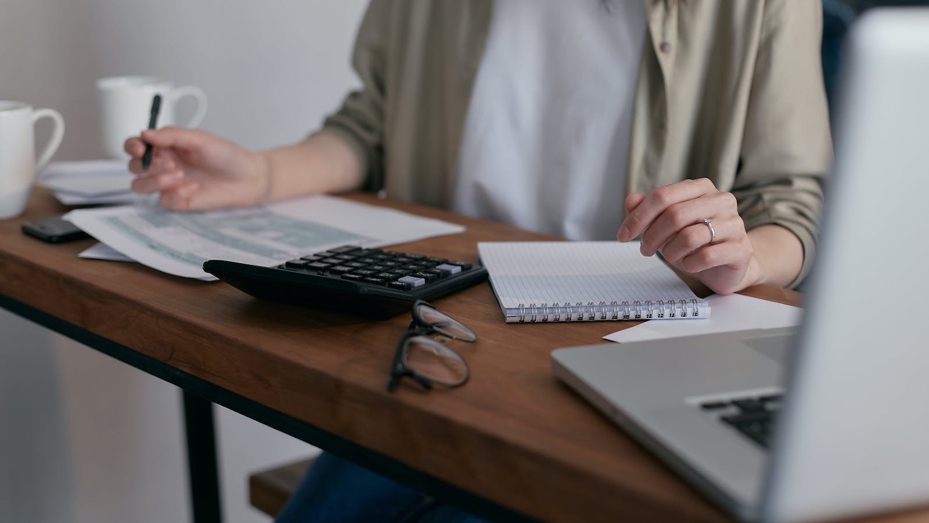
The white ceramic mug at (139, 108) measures 10.5 cm across.
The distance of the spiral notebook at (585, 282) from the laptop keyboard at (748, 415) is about 25.1 cm.
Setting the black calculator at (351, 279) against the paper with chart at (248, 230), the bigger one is the paper with chart.
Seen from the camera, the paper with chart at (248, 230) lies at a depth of 104.4 cm.
